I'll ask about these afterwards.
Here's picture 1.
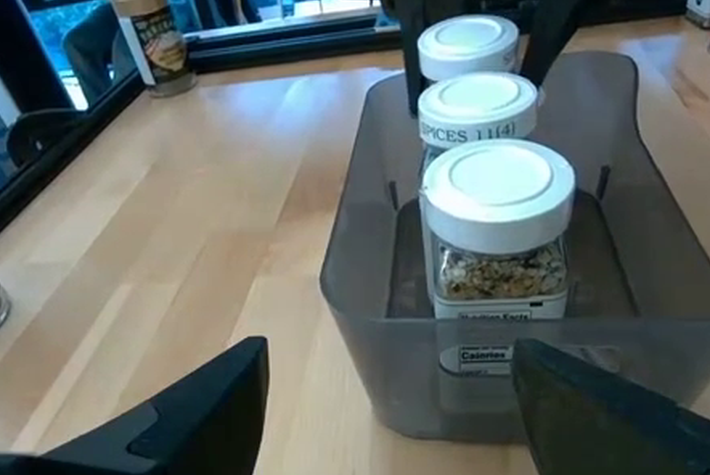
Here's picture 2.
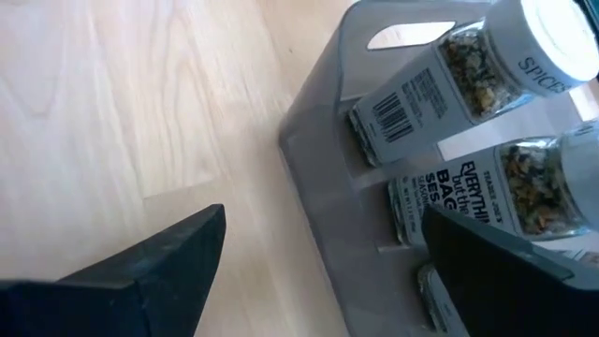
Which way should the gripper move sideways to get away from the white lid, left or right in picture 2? left
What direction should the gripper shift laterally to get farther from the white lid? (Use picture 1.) left
